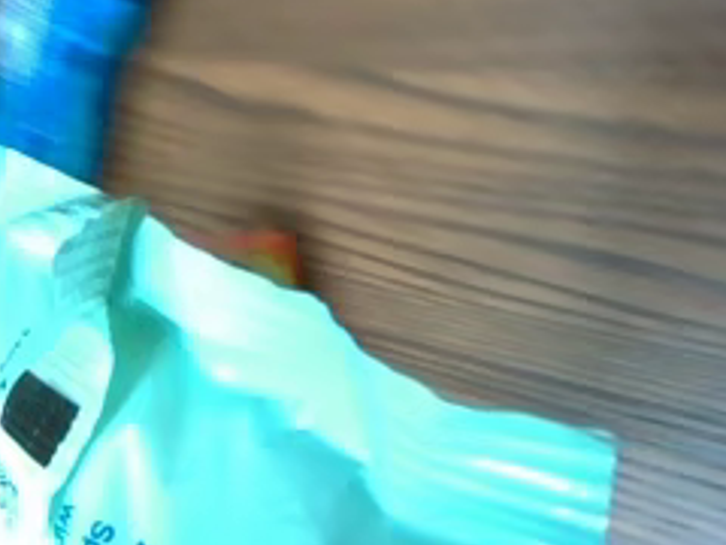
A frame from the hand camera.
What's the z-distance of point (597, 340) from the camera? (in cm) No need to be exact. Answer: 25 cm
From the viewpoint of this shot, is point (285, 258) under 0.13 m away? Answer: nope
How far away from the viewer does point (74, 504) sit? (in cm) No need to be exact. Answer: 8 cm
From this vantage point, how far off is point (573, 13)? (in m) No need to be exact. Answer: 0.23 m
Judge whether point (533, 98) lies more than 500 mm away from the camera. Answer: nope
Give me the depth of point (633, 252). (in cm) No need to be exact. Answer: 24 cm
